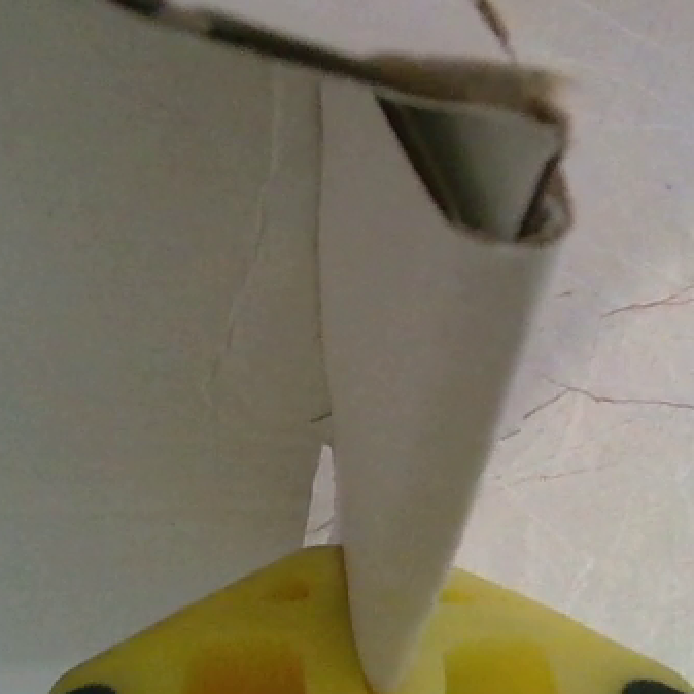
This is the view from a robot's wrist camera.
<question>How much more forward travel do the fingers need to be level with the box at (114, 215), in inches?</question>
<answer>1.5 in</answer>
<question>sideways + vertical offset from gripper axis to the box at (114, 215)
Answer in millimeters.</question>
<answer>left by 35 mm; up by 32 mm</answer>
